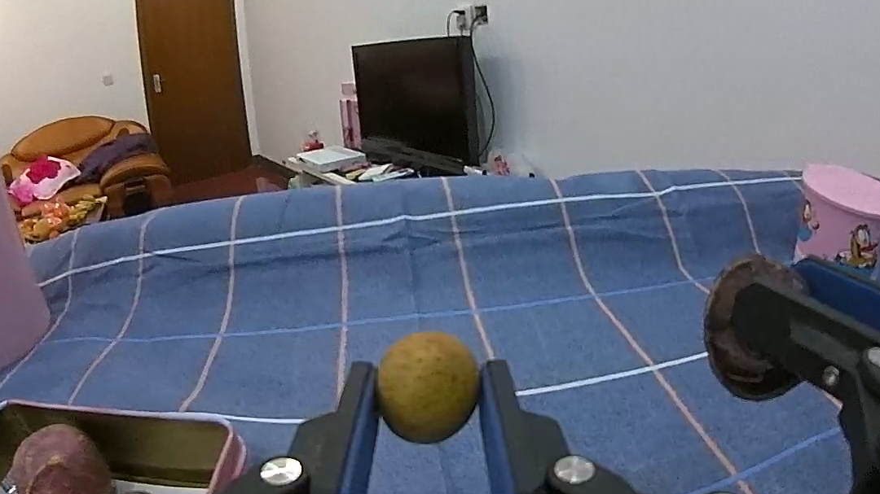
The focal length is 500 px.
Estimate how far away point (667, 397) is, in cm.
23.5
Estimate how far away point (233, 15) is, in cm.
373.1
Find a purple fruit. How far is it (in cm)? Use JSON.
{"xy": [59, 470], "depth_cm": 14.8}
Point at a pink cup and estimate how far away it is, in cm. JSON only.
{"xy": [847, 220], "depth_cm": 27.9}
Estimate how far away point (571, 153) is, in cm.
143.8
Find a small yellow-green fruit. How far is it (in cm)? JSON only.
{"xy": [426, 371], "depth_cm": 10.7}
